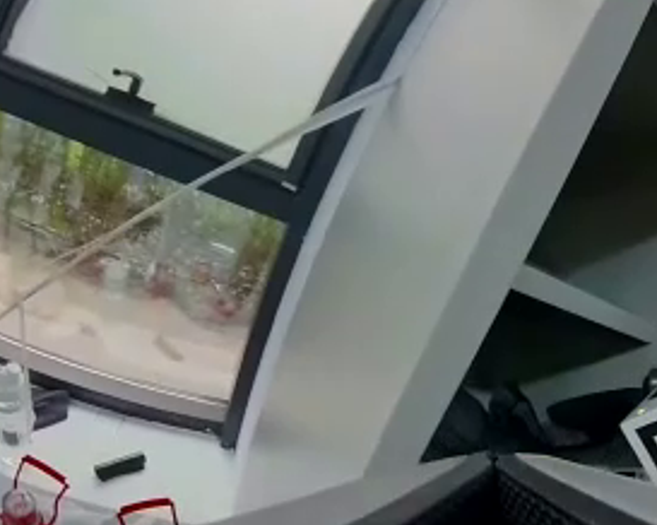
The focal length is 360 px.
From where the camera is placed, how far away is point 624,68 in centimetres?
23.8

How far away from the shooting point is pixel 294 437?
368mm

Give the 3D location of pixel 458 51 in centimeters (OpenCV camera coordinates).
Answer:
(10.8, -20.3, 30.5)

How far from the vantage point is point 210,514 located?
0.766 metres

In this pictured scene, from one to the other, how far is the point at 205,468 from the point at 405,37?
1.102 metres

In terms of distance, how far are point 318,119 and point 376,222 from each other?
26.4cm

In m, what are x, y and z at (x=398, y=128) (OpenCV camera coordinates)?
(0.071, -0.151, 0.396)

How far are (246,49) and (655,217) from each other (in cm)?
83.9

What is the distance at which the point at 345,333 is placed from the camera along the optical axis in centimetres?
30.6

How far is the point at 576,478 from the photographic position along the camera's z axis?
69mm

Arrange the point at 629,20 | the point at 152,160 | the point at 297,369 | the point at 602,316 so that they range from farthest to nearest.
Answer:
the point at 152,160 > the point at 297,369 > the point at 602,316 > the point at 629,20

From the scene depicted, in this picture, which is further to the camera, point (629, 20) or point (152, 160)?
point (152, 160)

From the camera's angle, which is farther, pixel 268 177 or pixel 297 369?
pixel 268 177

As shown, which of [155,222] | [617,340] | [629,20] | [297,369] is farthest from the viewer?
[155,222]

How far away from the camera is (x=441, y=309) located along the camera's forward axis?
167mm

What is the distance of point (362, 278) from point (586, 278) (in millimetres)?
306

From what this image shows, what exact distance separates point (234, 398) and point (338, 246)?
2.140ft

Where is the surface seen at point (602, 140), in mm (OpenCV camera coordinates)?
(392, -196, 423)

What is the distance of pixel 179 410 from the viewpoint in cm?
100.0

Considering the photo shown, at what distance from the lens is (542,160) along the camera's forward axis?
146mm

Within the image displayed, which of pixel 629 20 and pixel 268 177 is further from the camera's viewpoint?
pixel 268 177

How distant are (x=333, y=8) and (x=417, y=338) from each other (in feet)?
2.743

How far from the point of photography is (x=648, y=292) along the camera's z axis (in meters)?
0.290
